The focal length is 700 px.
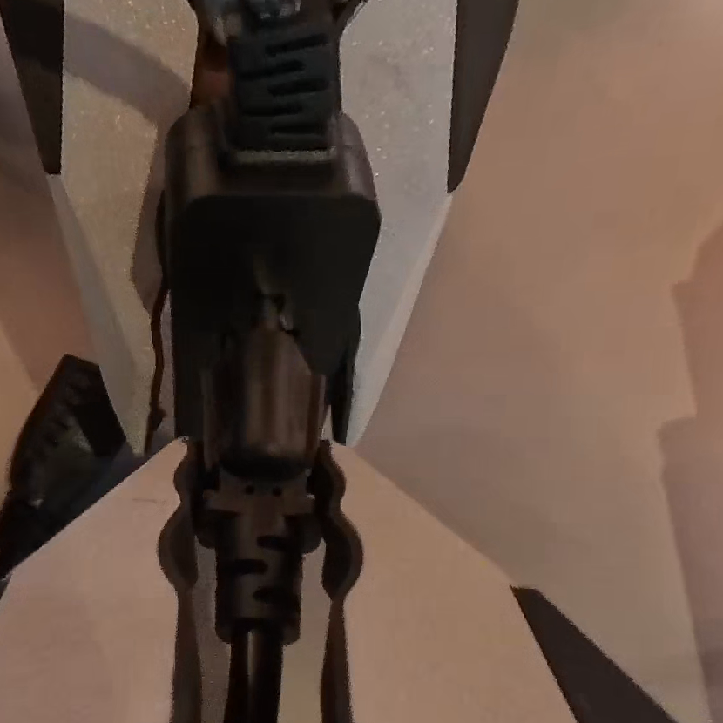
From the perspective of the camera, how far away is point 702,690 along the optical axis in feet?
0.740

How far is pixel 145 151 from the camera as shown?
0.146 metres

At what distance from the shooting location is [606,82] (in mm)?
357

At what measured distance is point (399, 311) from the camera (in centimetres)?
17.2

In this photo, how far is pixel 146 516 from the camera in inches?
3.99

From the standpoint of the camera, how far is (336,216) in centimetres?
12.8

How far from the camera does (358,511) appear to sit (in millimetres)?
108

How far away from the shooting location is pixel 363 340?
169 millimetres
